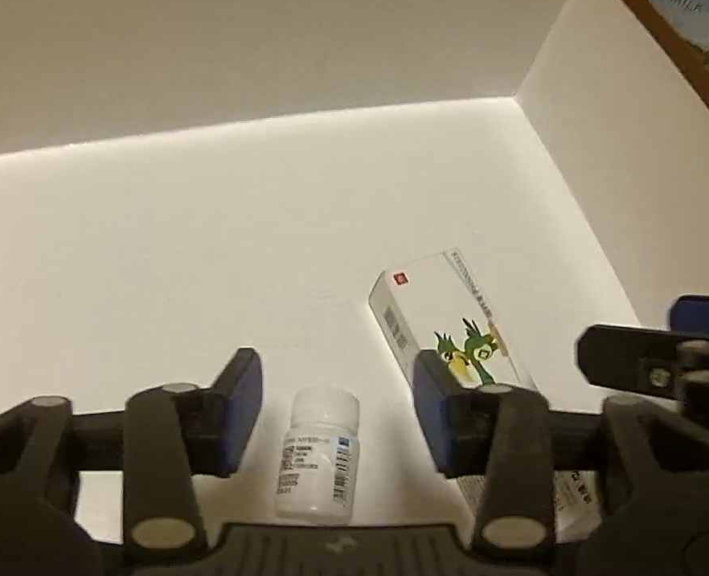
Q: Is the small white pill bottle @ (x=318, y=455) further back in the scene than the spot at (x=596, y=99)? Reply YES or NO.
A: NO.
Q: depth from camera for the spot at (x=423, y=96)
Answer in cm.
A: Around 32.2 centimeters.
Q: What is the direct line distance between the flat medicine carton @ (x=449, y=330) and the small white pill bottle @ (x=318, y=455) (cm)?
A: Around 7.2 centimeters.
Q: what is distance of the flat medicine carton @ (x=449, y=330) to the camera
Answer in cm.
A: Around 23.7 centimeters.
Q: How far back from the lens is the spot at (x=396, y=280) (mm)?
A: Around 243 millimeters.
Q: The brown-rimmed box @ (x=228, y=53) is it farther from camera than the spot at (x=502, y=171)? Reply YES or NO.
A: NO.
